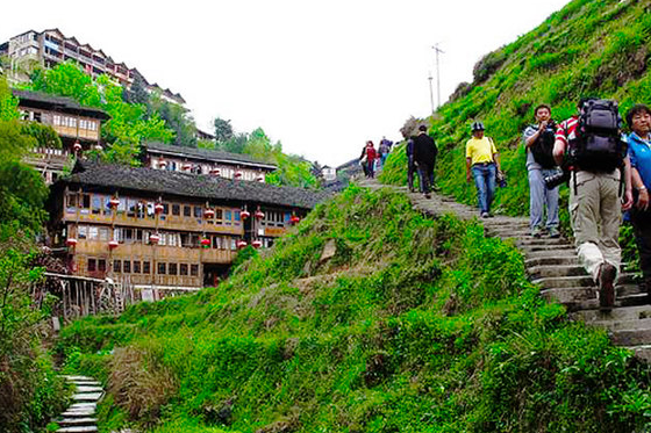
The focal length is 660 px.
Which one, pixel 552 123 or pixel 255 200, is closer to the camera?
pixel 552 123

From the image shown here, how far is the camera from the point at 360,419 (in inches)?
282

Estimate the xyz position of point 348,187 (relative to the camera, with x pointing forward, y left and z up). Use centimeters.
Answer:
(1886, -65, 83)

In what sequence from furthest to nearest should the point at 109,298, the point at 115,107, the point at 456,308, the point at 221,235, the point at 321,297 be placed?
1. the point at 115,107
2. the point at 221,235
3. the point at 109,298
4. the point at 321,297
5. the point at 456,308

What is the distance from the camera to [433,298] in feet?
31.4

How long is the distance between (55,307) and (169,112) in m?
51.4

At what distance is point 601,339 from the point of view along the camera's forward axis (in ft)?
17.0

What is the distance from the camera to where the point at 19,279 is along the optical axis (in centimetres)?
1256

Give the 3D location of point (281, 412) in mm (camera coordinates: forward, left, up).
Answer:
(9337, 621, -2796)

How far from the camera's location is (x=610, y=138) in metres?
6.02

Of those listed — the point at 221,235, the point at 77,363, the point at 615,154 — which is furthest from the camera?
the point at 221,235

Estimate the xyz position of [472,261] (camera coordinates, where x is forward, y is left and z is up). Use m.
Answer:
(9.12, -2.03, -0.63)

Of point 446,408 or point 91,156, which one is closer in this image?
point 446,408

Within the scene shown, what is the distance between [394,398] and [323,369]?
230 centimetres

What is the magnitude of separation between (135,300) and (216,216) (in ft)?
27.0

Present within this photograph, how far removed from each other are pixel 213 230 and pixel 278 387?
31567 mm

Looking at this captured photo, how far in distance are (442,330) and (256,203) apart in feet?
118

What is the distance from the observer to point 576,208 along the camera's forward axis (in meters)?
6.15

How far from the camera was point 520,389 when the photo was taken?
5556mm

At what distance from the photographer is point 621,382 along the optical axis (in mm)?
4652

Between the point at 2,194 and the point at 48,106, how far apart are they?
26.4 metres

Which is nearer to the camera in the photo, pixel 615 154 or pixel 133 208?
pixel 615 154

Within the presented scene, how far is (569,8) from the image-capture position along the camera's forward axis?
2135 cm
